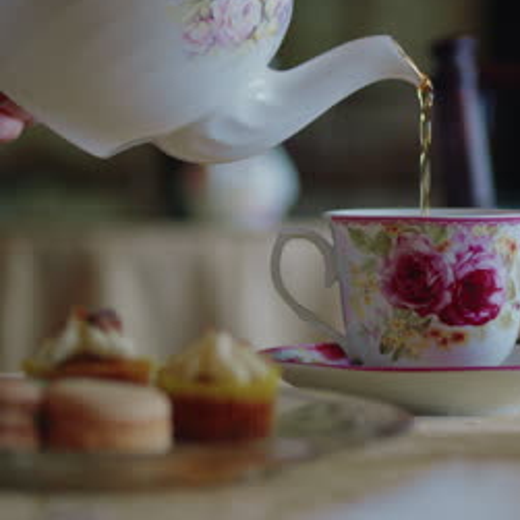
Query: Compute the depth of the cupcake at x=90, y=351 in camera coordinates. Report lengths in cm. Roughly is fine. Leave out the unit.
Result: 99
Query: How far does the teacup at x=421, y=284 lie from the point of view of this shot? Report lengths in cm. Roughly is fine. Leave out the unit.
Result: 113
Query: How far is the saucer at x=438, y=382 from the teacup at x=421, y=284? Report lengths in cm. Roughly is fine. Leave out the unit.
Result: 6
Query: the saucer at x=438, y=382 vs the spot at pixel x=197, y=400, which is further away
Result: saucer at x=438, y=382
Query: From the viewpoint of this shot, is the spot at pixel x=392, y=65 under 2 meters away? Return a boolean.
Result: True
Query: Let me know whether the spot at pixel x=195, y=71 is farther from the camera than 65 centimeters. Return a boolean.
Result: True
